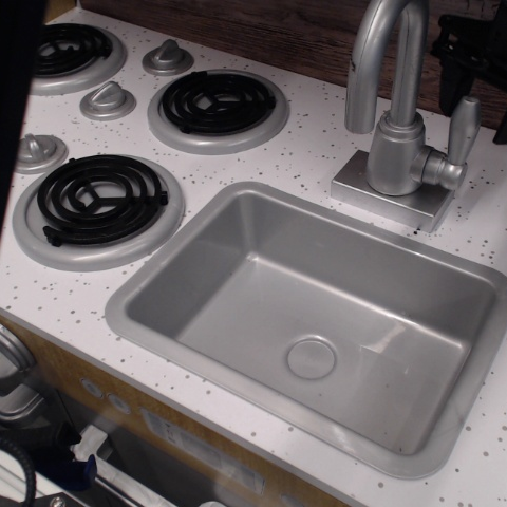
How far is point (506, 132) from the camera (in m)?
0.452
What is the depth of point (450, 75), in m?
0.445
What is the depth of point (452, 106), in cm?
47.0
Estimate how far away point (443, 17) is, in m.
0.433
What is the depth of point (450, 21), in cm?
43.1
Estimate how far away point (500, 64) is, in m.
0.414
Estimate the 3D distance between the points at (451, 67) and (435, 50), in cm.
2.0
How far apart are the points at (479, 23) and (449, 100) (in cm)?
5.6
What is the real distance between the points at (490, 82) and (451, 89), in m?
0.027
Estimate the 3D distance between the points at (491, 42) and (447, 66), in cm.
3.8
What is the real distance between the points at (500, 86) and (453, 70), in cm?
3.3
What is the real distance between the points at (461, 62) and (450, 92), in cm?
2.5
